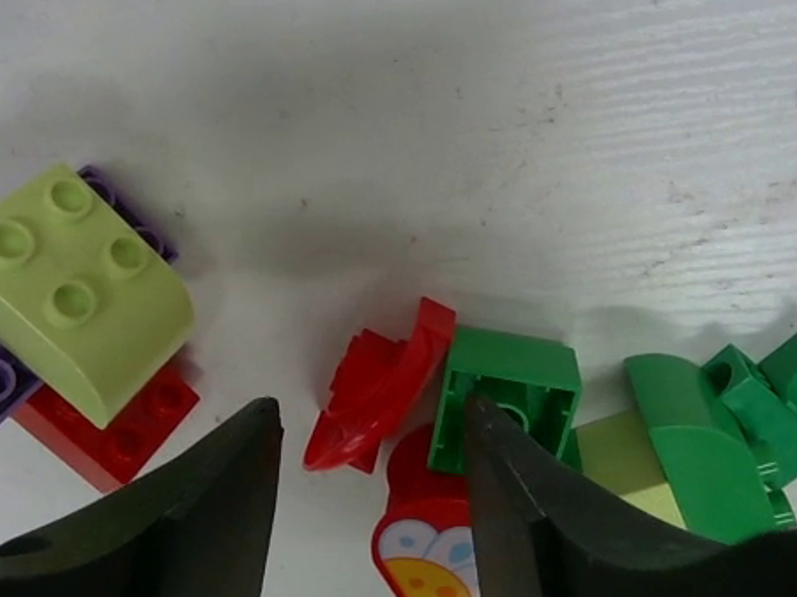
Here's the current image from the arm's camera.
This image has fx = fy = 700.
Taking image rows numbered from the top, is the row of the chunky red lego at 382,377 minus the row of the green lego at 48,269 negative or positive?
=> positive
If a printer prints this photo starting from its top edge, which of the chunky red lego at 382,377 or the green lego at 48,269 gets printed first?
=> the green lego
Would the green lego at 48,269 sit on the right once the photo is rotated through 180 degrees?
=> yes
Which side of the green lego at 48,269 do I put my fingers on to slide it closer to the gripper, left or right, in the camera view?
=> left
